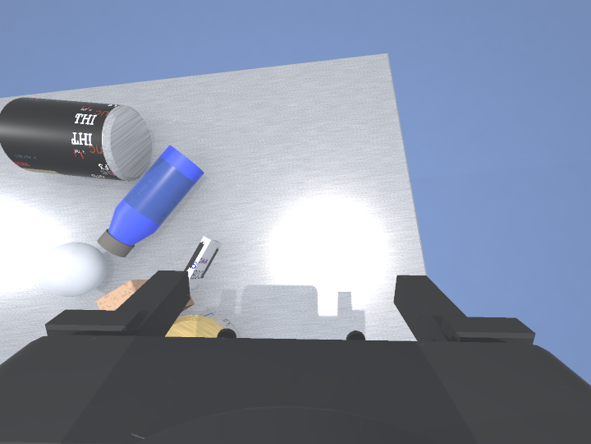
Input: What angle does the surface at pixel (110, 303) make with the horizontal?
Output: 0°
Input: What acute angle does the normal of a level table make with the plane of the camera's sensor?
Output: 79°
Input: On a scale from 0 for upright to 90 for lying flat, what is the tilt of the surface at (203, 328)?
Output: 90°
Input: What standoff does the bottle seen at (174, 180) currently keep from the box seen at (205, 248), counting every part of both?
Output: 2.0 inches
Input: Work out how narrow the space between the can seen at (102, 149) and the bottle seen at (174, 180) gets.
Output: 0.3 inches
